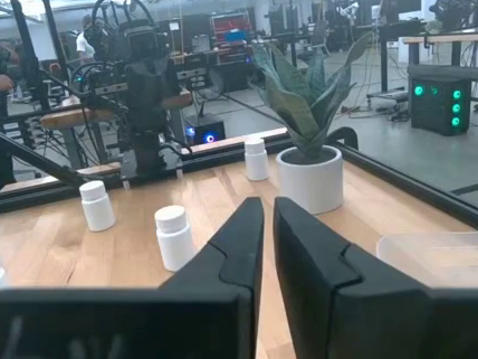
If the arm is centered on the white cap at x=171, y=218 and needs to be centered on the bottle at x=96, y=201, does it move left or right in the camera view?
left
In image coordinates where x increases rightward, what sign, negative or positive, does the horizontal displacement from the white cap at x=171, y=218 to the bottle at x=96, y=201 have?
negative
